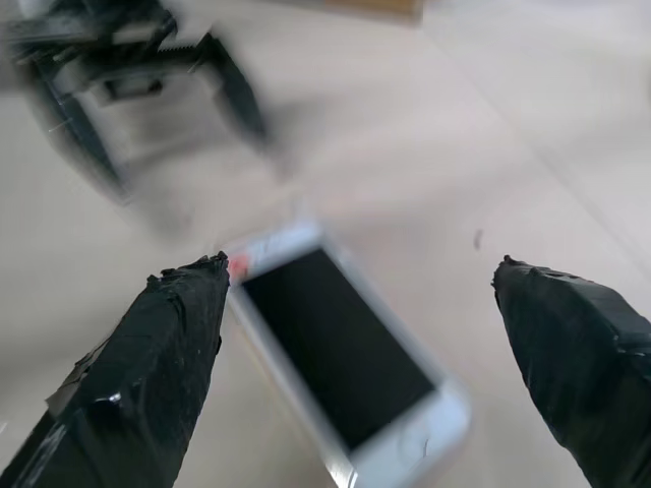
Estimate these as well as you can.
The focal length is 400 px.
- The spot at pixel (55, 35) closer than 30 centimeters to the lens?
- Yes.
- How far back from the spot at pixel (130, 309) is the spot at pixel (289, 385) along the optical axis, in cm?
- 9.6 centimeters.
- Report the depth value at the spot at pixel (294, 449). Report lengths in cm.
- 15.2 centimeters.
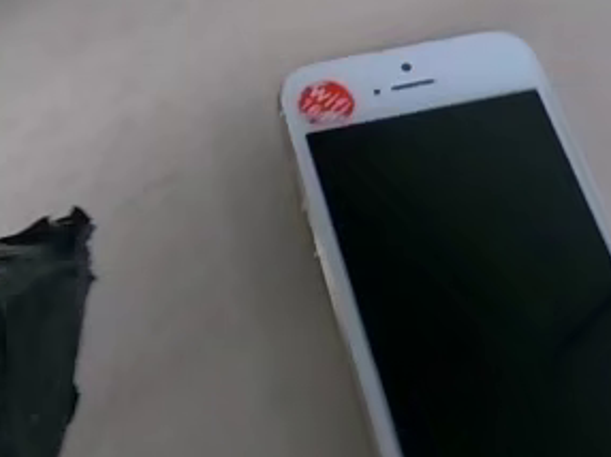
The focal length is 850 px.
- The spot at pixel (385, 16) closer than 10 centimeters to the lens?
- No.
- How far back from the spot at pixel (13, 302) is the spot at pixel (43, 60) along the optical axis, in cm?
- 10.7 centimeters.
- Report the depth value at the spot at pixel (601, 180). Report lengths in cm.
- 16.9 centimeters.
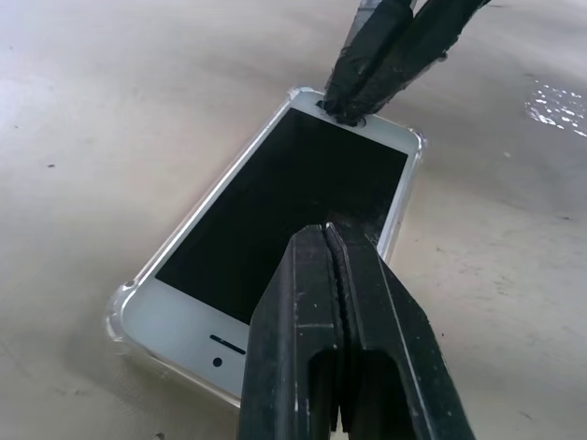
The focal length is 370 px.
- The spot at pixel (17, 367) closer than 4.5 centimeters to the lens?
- No.
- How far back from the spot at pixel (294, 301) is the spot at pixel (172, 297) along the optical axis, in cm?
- 3.5 centimeters.
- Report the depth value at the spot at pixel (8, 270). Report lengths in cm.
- 9.9 centimeters.
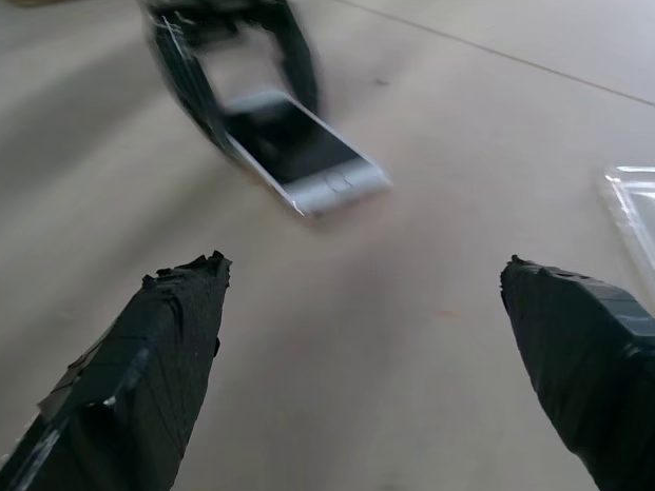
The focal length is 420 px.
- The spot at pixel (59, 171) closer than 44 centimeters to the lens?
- Yes.
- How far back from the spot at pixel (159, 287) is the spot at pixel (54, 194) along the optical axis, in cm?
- 14.4 centimeters.
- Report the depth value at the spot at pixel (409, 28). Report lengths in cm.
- 32.4 centimeters.
